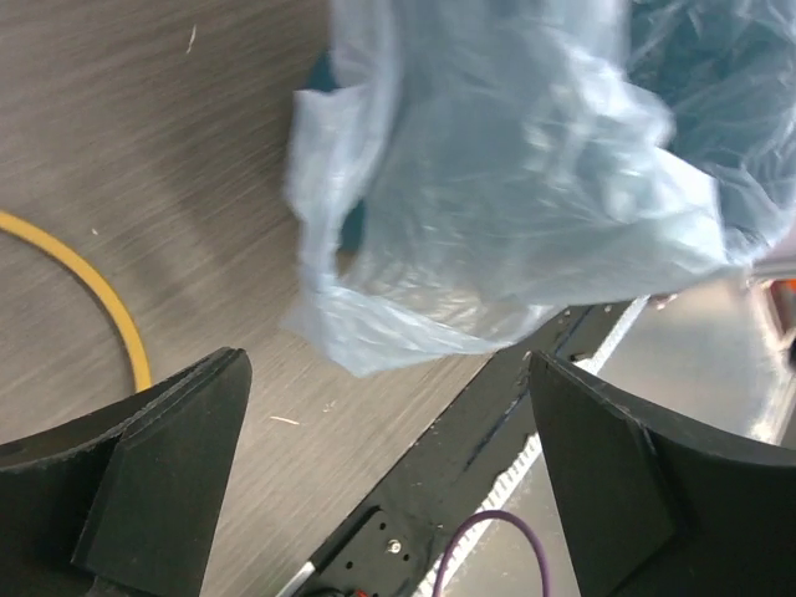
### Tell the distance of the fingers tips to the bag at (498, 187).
It's 8.3 cm.

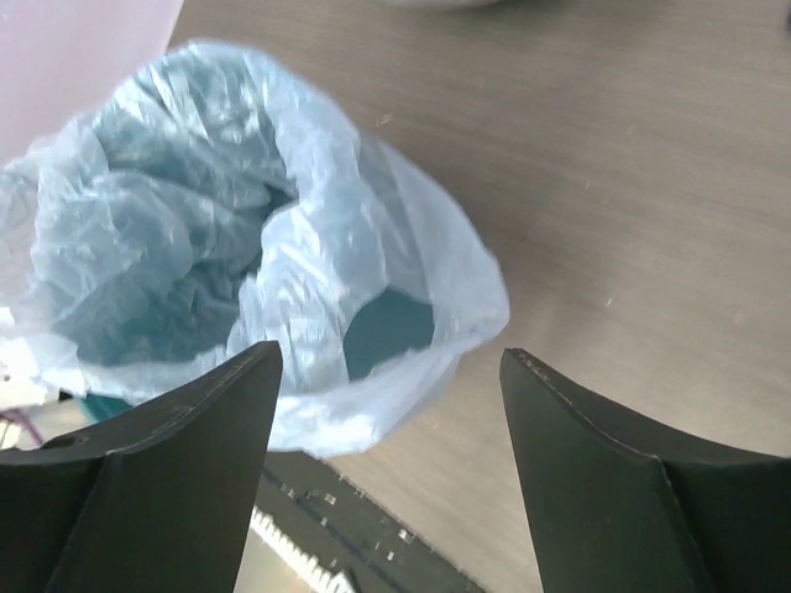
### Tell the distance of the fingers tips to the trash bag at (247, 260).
It's 32.2 cm.

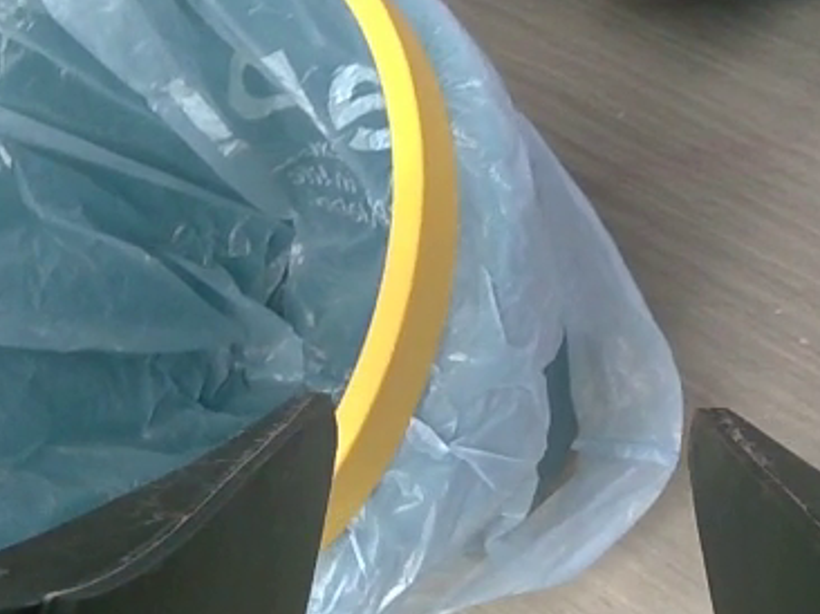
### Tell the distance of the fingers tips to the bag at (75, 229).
It's 28.6 cm.

